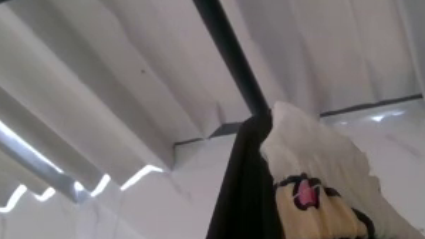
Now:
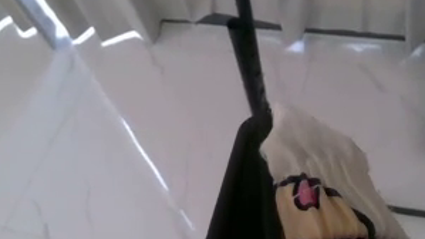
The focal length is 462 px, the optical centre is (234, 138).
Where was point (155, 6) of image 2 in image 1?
[164, 135]
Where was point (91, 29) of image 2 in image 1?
[106, 176]
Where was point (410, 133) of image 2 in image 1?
out of view
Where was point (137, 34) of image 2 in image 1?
[153, 167]
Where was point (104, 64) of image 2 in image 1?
[130, 206]
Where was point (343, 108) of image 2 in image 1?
[386, 186]
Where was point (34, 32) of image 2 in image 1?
[52, 192]
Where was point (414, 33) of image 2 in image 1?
out of view
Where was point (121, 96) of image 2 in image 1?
[156, 235]
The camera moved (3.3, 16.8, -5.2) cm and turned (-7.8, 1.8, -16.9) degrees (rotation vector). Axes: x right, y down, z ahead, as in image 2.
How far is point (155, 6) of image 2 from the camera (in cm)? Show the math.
Same point in image 1: (164, 135)
Lens distortion: small
With the camera's turn undone = (164, 135) rotated by (7.8, -1.8, 16.9) degrees = (162, 50)
Parallax in y = 50 - 6 = 44 px
Pixels from centre = 50 - 138 = -88 px
Depth = (focal length × move down - pixels from centre × move ahead) / parallax = (462 × 16.8 - (-88) × (-5.2)) / 44 = (7761.6 - 457.6) / 44 = 7304 / 44 = 166.0 cm
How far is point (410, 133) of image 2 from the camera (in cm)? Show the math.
Same point in image 1: out of view, so can't triangulate
Depth by eye ≈ 135.6 cm
